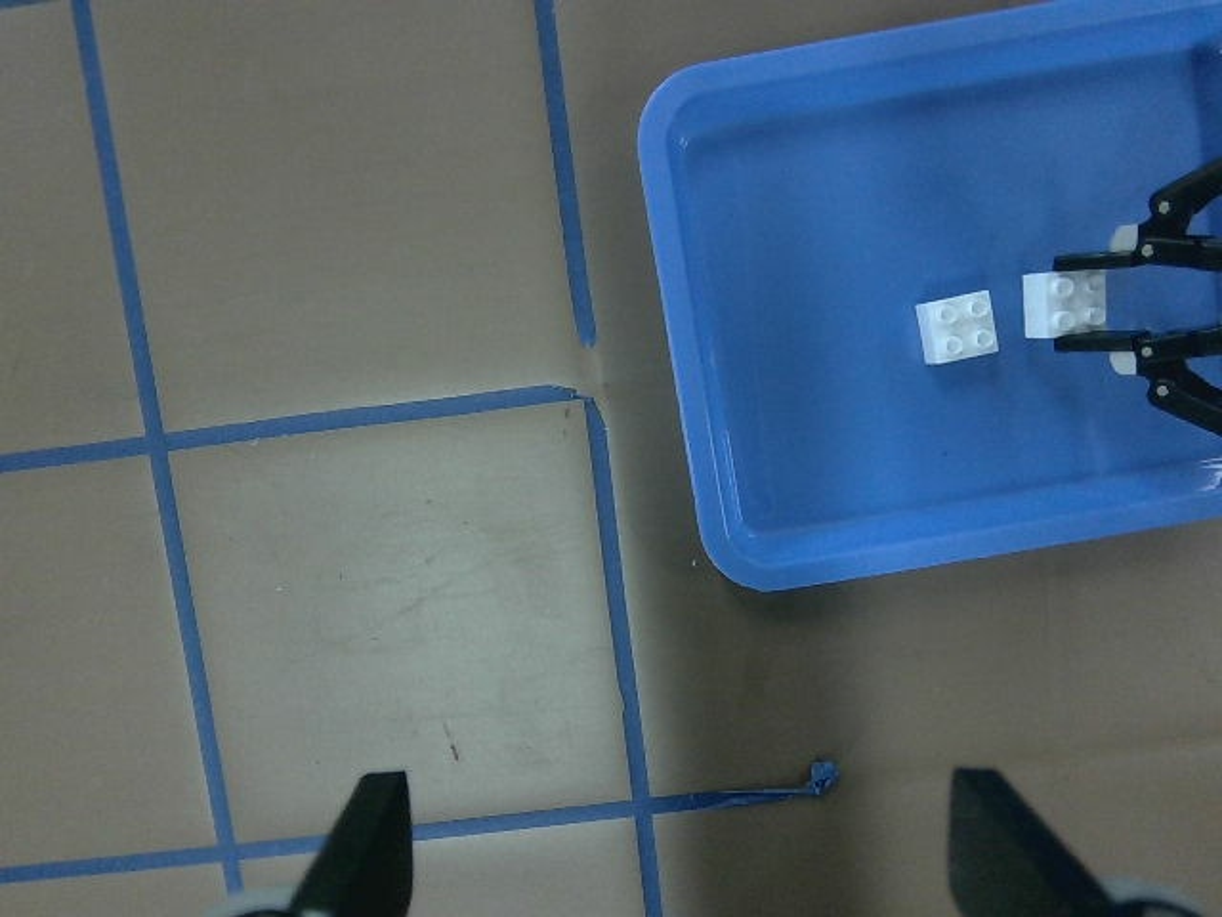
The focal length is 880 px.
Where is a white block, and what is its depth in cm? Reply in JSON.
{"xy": [1064, 302], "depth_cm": 43.2}
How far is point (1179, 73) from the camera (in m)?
0.456
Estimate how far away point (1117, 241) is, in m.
0.412
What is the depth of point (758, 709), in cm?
49.6
